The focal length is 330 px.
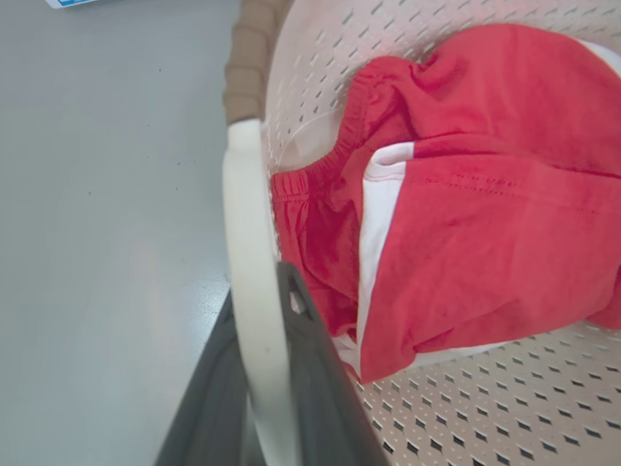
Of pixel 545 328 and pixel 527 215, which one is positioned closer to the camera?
pixel 527 215

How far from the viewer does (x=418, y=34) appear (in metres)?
0.160

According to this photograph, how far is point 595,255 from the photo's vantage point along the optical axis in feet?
0.562

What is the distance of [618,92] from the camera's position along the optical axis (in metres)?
0.172

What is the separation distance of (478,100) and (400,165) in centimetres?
4.5

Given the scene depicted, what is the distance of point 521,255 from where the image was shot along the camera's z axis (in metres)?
0.157

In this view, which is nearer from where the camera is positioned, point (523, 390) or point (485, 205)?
point (485, 205)

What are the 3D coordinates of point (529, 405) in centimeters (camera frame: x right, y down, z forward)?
(12.0, 9.6, 19.0)

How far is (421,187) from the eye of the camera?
15.8cm

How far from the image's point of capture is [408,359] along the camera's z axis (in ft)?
0.631

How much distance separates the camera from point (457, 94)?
152 millimetres

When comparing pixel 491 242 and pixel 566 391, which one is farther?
pixel 566 391

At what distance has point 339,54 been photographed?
0.150 m

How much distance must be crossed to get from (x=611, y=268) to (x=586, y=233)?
0.103ft

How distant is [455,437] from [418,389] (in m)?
0.031

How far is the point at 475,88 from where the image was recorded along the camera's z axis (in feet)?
0.500

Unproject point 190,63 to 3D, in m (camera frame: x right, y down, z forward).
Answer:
(-0.142, -0.201, 0.360)

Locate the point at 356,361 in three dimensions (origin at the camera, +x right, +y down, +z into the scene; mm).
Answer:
(26, 75, 195)

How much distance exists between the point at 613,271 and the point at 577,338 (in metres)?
0.065

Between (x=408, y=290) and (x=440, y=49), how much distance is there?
0.120 m

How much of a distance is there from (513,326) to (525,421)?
5.3 cm
